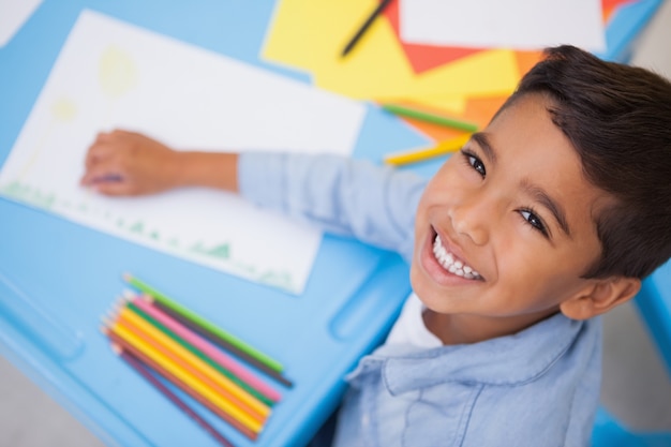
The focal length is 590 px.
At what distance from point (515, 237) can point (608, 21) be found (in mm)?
457

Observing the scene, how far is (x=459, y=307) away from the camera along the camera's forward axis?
0.48 meters

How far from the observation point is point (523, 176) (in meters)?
0.42

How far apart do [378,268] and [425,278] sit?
10 cm

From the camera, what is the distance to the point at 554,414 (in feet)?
1.57

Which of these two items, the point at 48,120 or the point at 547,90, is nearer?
the point at 547,90

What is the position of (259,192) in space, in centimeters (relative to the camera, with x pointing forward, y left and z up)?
(58, 7, 3)

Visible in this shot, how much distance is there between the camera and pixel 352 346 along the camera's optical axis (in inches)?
21.5

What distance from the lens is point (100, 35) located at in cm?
64

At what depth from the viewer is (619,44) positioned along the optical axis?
2.38ft

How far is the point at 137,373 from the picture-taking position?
20.4 inches

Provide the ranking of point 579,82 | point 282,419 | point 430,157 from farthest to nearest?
point 430,157, point 282,419, point 579,82

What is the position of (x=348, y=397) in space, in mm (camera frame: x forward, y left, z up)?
(582, -13, -171)

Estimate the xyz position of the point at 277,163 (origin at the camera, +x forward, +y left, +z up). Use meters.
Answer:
(0.59, 0.06, 0.06)

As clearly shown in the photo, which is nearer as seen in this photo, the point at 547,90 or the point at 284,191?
the point at 547,90

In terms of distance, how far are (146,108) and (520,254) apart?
0.41 meters

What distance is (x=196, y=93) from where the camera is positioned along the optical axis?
630 mm

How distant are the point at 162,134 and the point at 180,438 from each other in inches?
11.9

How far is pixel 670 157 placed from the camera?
1.32 feet

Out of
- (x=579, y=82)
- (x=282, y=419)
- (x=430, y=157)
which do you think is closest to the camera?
(x=579, y=82)

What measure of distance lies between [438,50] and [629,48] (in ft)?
0.90

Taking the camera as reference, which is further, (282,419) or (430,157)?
(430,157)

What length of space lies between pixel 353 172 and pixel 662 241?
0.28m
